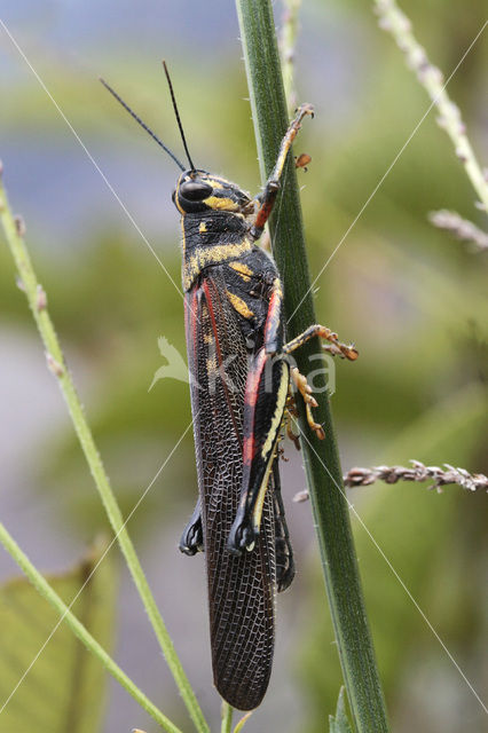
**Question:** Actual length of the insect clinging to stem seen at column 239, row 410, please. I need it in inches.
**Answer:** 3.1in.

**Question:** Judging by the image, how wide do you think the insect clinging to stem seen at column 239, row 410 is? I need it in inches.
**Answer:** 0.6in.

